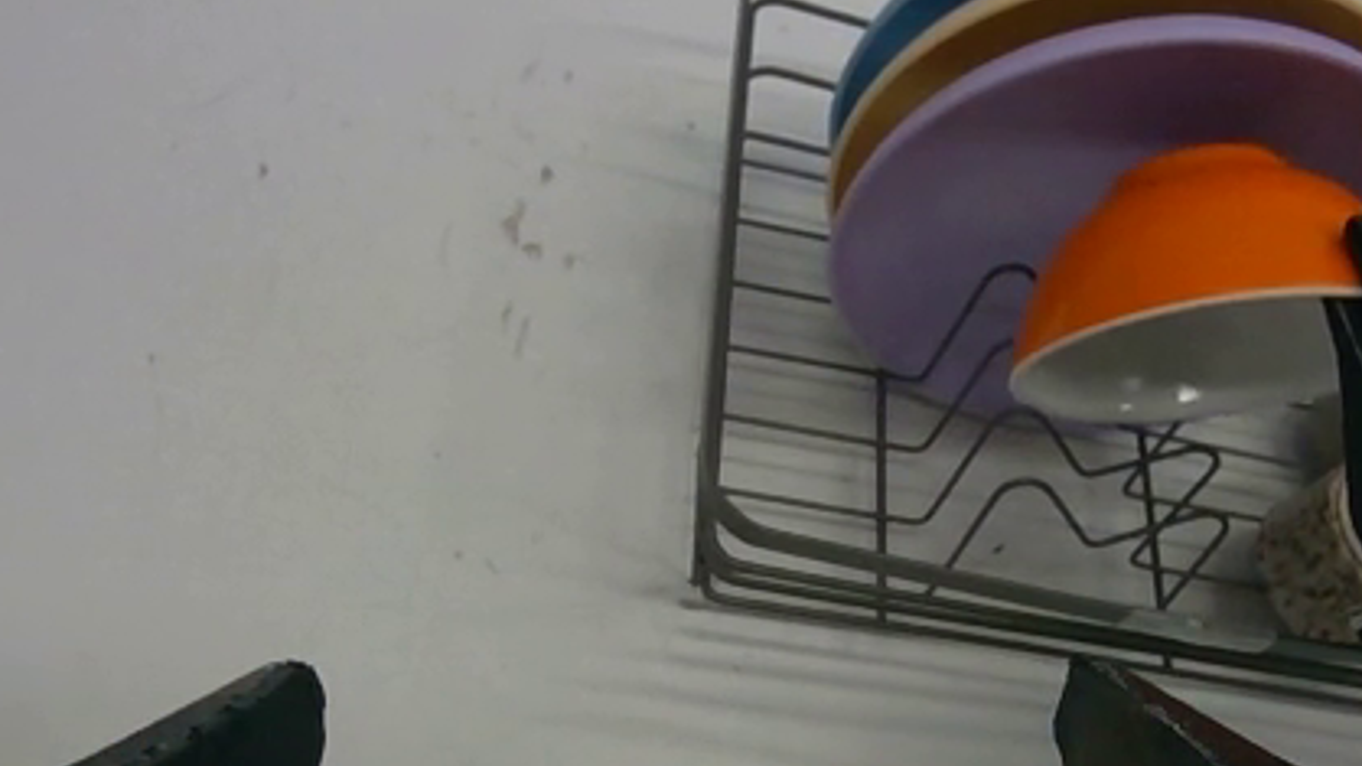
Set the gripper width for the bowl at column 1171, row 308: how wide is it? Probably around 8.6 cm.
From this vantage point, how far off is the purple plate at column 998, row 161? It's roughly 38.0 cm from the lens.
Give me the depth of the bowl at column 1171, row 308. The bowl at column 1171, row 308 sits about 32.6 cm away.
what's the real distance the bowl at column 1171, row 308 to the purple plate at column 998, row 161 About 8.4 cm.
